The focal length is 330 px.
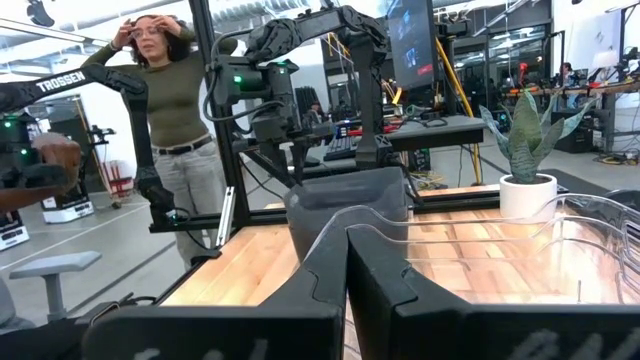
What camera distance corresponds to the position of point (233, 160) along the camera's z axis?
2.524 ft

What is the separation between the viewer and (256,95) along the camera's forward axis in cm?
53.9

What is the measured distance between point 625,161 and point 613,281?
14.280 ft

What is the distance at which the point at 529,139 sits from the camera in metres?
0.590

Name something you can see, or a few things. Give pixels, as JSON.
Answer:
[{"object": "person", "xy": [164, 90]}]

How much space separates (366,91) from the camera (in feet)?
2.329

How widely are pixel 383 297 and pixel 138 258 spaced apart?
326.7cm

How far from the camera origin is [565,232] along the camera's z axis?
1.794 feet

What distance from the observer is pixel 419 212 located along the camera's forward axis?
2.438 feet

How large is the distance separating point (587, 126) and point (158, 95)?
4.785 m

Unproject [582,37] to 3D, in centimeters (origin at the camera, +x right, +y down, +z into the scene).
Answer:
(332.7, -180.1, 402.7)

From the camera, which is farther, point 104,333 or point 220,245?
point 220,245

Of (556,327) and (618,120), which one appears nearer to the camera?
(556,327)

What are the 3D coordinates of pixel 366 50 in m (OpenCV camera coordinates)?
(0.105, -0.277, 0.687)

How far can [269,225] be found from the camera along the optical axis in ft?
2.622

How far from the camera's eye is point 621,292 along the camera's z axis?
1.248ft

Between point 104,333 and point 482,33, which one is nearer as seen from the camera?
point 104,333

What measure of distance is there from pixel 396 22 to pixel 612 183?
3013 mm
